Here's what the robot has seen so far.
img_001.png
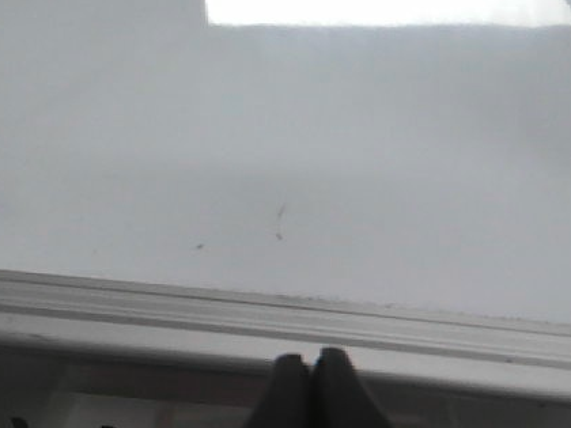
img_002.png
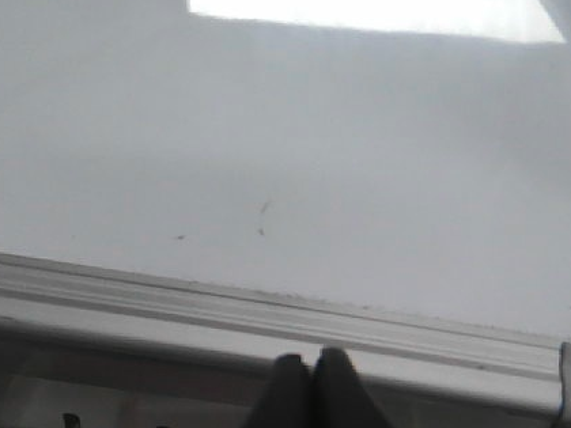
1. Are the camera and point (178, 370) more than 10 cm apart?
yes
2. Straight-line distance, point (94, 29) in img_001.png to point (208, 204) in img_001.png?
6.4 cm
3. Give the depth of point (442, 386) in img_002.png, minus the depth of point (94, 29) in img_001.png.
-2.8 cm
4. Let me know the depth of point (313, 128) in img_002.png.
19.5 cm
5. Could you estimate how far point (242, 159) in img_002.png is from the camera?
19.3 cm
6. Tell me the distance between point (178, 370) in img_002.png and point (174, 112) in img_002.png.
7.4 cm
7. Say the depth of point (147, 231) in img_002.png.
18.9 cm
